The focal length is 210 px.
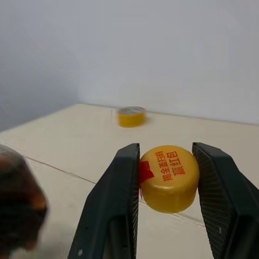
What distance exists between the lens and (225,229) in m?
0.061

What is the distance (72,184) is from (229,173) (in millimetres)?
373

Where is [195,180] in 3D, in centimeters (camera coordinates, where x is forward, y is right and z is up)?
(8.0, 2.5, -2.0)

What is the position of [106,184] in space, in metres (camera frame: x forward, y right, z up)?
(0.068, -0.007, -0.017)

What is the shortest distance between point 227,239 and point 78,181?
37.4 cm

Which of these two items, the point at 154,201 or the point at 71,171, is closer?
the point at 154,201

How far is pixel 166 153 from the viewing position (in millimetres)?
91

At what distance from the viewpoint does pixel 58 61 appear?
0.855m

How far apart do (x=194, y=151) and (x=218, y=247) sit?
1.51 inches

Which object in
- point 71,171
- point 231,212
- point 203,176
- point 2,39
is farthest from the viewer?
point 2,39

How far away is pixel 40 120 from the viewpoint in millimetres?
805

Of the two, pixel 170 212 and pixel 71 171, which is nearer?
pixel 170 212

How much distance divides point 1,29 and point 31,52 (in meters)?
0.165

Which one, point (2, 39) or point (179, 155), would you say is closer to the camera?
point (179, 155)

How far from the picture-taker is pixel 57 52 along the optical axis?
844mm

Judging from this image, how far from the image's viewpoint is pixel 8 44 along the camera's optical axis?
921 mm

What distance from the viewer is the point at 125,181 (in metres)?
0.067

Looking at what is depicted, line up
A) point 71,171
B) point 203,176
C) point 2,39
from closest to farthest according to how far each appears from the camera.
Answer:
1. point 203,176
2. point 71,171
3. point 2,39

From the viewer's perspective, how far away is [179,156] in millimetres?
88

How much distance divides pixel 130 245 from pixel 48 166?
0.445 metres

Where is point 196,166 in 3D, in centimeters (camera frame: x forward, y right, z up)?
(8.3, 2.7, -1.5)

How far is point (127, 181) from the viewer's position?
67mm

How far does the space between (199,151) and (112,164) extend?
3.7cm
